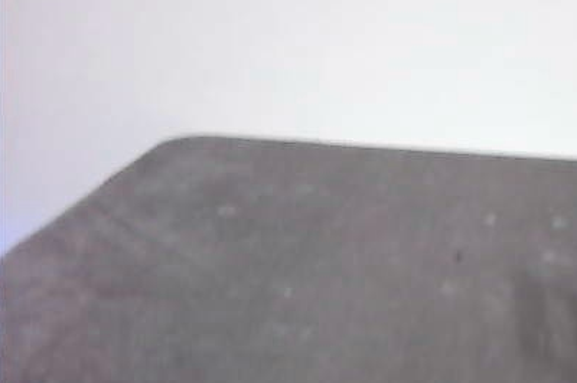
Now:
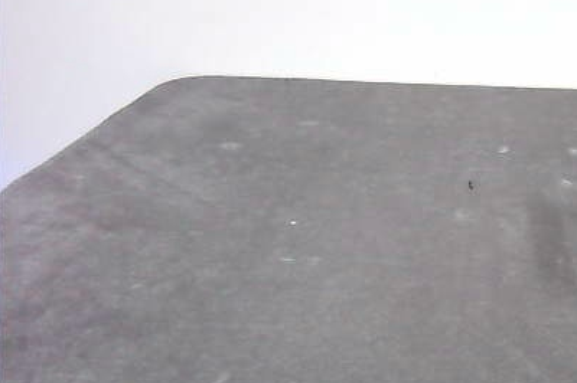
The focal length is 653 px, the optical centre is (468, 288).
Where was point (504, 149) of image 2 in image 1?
[491, 219]
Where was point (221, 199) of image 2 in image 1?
[218, 266]
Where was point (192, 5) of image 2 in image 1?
[196, 69]
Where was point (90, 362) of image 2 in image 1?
out of view
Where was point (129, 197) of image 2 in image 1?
[129, 263]
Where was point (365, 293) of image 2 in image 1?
[355, 367]
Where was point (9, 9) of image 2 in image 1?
[16, 66]
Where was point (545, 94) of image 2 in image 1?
[532, 163]
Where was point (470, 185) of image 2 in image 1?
[458, 256]
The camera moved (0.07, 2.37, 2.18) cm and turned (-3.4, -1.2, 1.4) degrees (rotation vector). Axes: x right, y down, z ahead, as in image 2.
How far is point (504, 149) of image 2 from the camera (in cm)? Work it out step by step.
Match in image 1: (491, 219)
Lens distortion: small
Without the rotation = (491, 219) rotated by (3.4, 1.2, -1.4) degrees = (503, 179)
Disparity in y = 179 − 149 = 30 px
Pixels from centre = 179 − 288 = -109 px
Depth = (focal length × move down − pixels from centre × move ahead) ÷ disparity = (653 × 2.37 − (-109) × 2.18) ÷ 30 = (1547.61 − (-237.62)) ÷ 30 = 1785.23 ÷ 30 = 59.5 cm
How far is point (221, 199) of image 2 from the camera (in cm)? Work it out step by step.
Match in image 1: (218, 266)
Lens distortion: small
Without the rotation = (218, 266) rotated by (3.4, 1.2, -1.4) degrees = (232, 233)
Disparity in y = 233 − 199 = 34 px
Pixels from centre = 233 − 288 = -55 px
Depth = (focal length × move down − pixels from centre × move ahead) ÷ disparity = (653 × 2.37 − (-55) × 2.18) ÷ 34 = (1547.61 − (-119.9)) ÷ 34 = 1667.51 ÷ 34 = 49.0 cm
